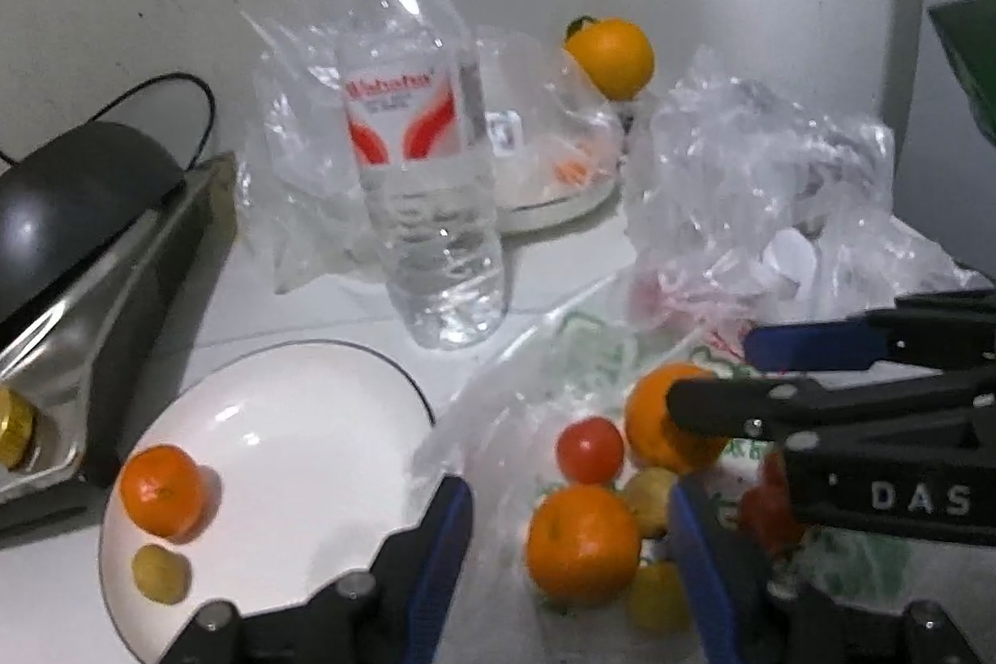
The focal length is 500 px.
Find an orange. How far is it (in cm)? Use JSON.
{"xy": [585, 540], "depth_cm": 14.9}
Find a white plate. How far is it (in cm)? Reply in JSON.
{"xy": [310, 433], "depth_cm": 21.6}
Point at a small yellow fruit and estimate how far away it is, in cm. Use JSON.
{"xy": [657, 606], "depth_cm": 14.5}
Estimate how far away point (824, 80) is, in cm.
60.4
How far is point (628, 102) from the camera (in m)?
0.465
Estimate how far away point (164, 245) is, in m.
0.268
